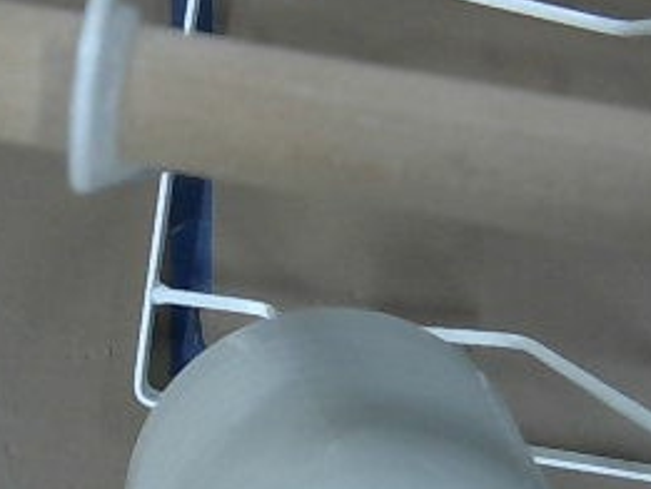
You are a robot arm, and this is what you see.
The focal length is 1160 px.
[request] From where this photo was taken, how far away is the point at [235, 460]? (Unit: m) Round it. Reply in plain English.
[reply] The camera depth at the point at [235, 460] is 0.15 m.
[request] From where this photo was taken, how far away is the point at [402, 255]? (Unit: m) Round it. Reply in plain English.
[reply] The camera depth at the point at [402, 255] is 0.29 m.
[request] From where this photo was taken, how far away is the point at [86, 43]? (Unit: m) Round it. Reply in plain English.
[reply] The camera depth at the point at [86, 43] is 0.11 m.
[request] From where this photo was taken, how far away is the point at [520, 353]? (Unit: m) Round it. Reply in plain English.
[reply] The camera depth at the point at [520, 353] is 0.29 m.
